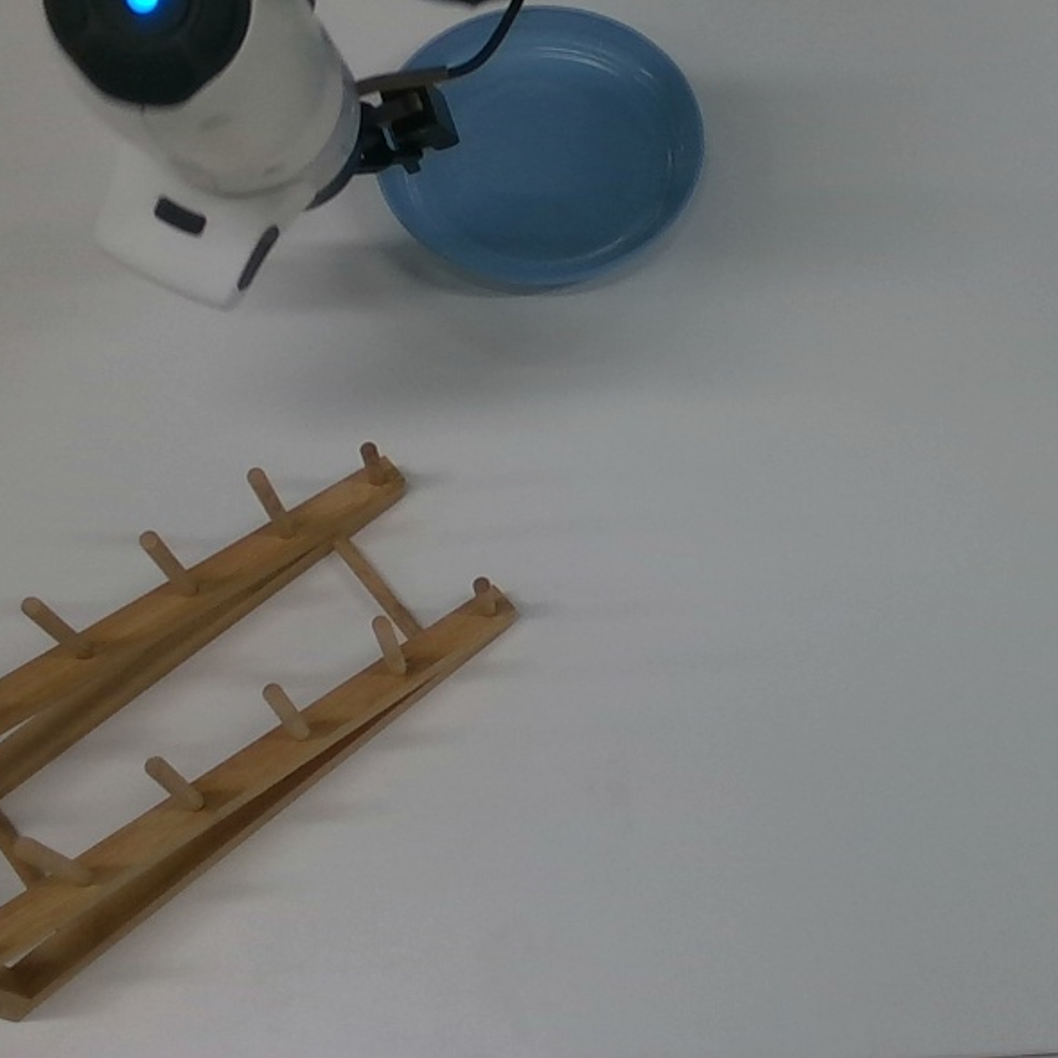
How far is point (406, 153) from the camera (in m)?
0.820
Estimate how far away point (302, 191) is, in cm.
67.2
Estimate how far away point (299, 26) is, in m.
0.563
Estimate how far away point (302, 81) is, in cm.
58.1
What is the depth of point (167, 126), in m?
0.549
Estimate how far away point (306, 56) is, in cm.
57.6
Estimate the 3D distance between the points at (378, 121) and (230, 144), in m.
0.205
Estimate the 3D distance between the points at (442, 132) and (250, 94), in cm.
25.5
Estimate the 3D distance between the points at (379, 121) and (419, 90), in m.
0.024
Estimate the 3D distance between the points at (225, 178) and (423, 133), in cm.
16.7
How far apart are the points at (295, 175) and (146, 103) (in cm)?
11.9
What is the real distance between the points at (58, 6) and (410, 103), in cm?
25.7
